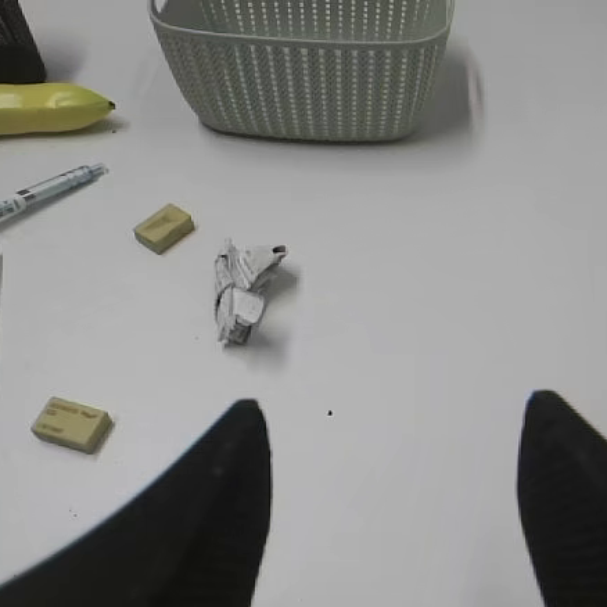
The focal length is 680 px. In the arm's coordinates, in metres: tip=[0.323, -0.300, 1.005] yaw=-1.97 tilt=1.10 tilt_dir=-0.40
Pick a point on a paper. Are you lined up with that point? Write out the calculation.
Paper: at (244, 291)
Going straight down, the gripper lands: below the picture
Offset right in the picture ≈ -0.083 m
Offset up in the picture ≈ 0.195 m
Picture right, in the arm's axes = (cos(yaw), sin(yaw)) = (cos(-1.97), sin(-1.97)) = (-0.389, -0.921)
Picture up, in the arm's axes = (-sin(yaw), cos(yaw)) = (0.921, -0.389)
Move = offset right × picture right + offset up × picture up = -0.083 × (-0.389, -0.921) + 0.195 × (0.921, -0.389) = (0.212, 0.001) m
Target = tip + move = (0.323, -0.300) + (0.212, 0.001) = (0.535, -0.299) m
Length of the move = √(0.212² + 0.001²) = 0.212 m
Lined up (within 0.02 m)? 0.212 ≥ 0.02, so no
